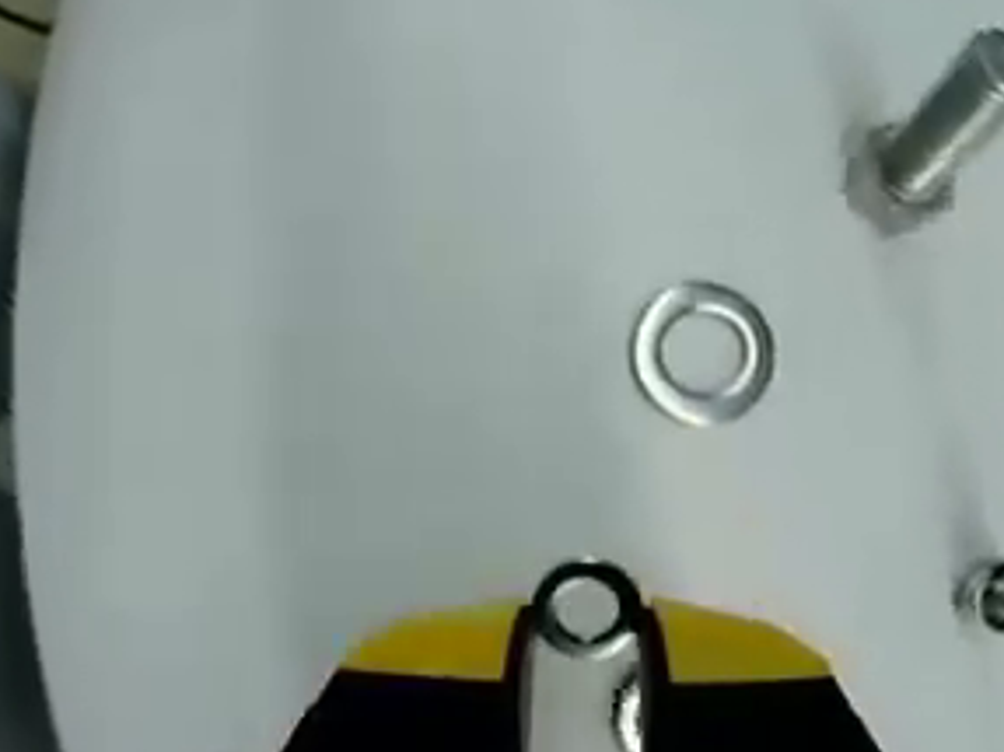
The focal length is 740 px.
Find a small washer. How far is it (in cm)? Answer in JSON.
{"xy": [680, 302], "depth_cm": 18.0}
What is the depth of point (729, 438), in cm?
17.0
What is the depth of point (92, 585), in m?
0.159
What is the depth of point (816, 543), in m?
0.161
